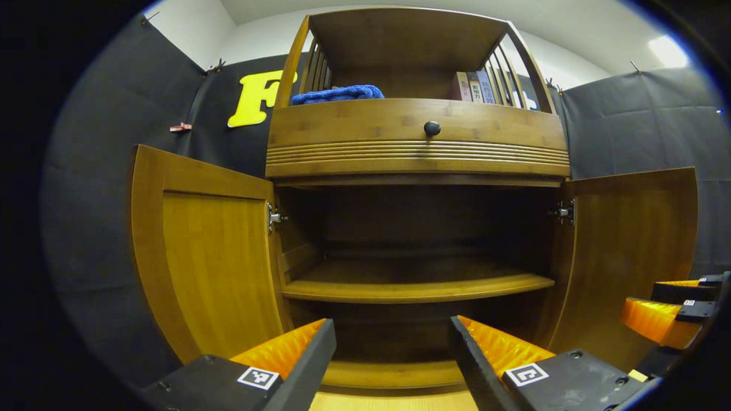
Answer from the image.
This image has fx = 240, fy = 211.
For this image, is the camera closer to the wooden shoe cabinet at (419, 142) or not, when compared with the bare shelf at (419, 285)? Return a boolean.
True
Distance from the bare shelf at (419, 285) to the blue cloth at (338, 95)? Round it. Tell me briefly.
47 cm
Let me check the distance from the spot at pixel (427, 379) to the wooden shoe cabinet at (419, 142). Round it. Tell me briefly.
Straight line: 55 cm.
How far does the spot at pixel (427, 379) lie from the point of view of this shot? Round it. Answer in a sentence.
The depth is 36 cm.
So how much further back is the blue cloth at (338, 95) than the spot at pixel (570, 316), then? Round it. Answer in a sentence.
My estimate is 19 cm.
Tell me the distance from the viewpoint to the spot at pixel (449, 61). Round it. Answer in a sentence.
The depth is 68 cm.
How distant is the spot at pixel (468, 206) from the spot at pixel (449, 61)? Round it. Tell me briefly.
Roughly 62 cm.
